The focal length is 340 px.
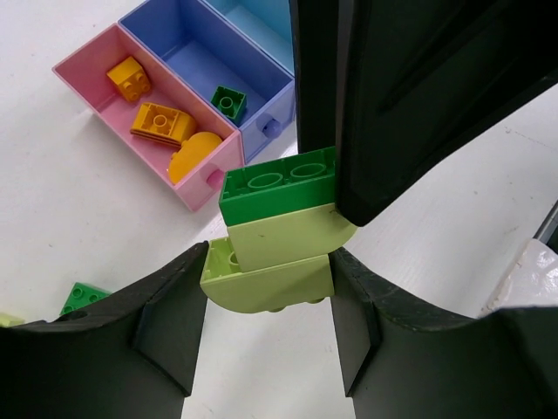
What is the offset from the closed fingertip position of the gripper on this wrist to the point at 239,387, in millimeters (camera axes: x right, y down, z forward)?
(-32, 139, 157)

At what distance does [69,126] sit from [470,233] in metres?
0.442

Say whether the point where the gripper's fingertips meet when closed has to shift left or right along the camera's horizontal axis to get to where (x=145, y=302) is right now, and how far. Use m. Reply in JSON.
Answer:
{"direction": "left", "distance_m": 0.028}

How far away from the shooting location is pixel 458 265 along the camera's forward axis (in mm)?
345

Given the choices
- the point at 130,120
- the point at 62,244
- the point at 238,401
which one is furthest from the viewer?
the point at 130,120

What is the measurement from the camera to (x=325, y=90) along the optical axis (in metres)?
0.139

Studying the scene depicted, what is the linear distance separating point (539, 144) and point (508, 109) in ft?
1.270

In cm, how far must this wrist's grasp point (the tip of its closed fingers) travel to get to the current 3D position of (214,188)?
20.3

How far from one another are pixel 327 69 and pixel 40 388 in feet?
0.426

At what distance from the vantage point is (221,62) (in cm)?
38.9

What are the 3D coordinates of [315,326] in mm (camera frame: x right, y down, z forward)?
(32, 106, 323)

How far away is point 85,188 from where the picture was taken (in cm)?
34.7

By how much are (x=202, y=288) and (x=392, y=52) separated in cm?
9.6

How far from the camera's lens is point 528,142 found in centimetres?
38.6

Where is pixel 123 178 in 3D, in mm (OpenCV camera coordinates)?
(-164, -37, 352)

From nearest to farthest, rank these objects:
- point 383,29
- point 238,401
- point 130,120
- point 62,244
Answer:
point 383,29 → point 238,401 → point 62,244 → point 130,120

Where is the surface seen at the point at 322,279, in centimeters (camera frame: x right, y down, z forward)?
(1.5, 2.5, 12.9)

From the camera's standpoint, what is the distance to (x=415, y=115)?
0.089m

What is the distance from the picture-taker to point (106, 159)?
35.7cm

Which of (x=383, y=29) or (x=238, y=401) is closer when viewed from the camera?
(x=383, y=29)

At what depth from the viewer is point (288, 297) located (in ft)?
0.433

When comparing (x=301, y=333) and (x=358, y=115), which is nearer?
(x=358, y=115)

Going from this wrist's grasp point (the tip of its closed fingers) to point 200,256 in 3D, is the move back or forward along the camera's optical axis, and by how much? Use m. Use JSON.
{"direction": "back", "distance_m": 0.018}

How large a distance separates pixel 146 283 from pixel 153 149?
0.943 ft

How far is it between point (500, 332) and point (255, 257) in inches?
3.55

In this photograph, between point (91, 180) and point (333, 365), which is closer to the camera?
point (333, 365)

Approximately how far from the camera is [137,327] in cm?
7.6
